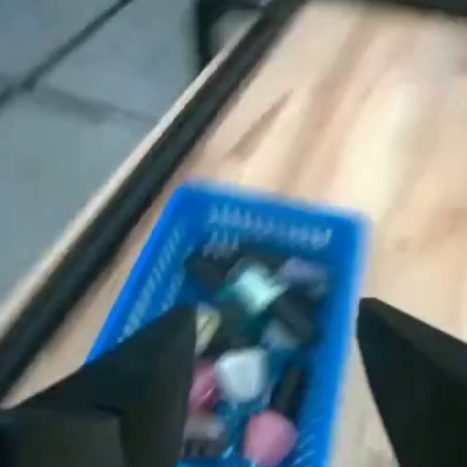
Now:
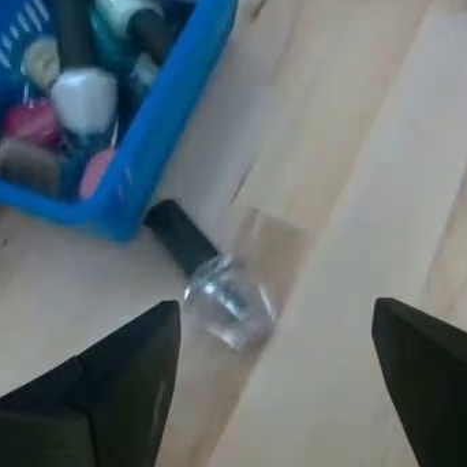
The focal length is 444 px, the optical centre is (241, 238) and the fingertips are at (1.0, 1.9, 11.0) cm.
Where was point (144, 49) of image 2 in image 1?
[273, 316]
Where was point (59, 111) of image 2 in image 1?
[218, 386]
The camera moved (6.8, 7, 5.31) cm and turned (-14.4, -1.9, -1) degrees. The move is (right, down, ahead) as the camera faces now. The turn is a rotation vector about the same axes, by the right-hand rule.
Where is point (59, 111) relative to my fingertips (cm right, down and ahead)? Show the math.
Match in image 1: (218, 386)
Lens distortion: small
With the camera's turn undone = (218, 386) rotated by (14.4, 1.9, 1) degrees = (232, 269)
Shift in x = 232 − 59 = 173 px
Pixels from centre = 232 − 241 = -9 px
Depth = (focal length × move right − pixels from centre × move ahead) ÷ shift = (444 × 6.8 − (-9) × 5.31) ÷ 173 = (3019.2 − (-47.79)) ÷ 173 = 3066.99 ÷ 173 = 17.7 cm
Right of the camera = (x − centre x) × depth ÷ focal length = (59 − 241) × 17.7 ÷ 444 = -7.3 cm
Down from the camera = (y − centre y) × depth ÷ focal length = (111 − 238) × 17.7 ÷ 444 = -5.1 cm
From the fingertips = (right, down, depth) − fingertips = (-7.3, -5.1, 17.7) − (1.0, 1.9, 11.0) = (-8.3, -7.0, 6.7) cm
Would closing now pinch that exact spot? no
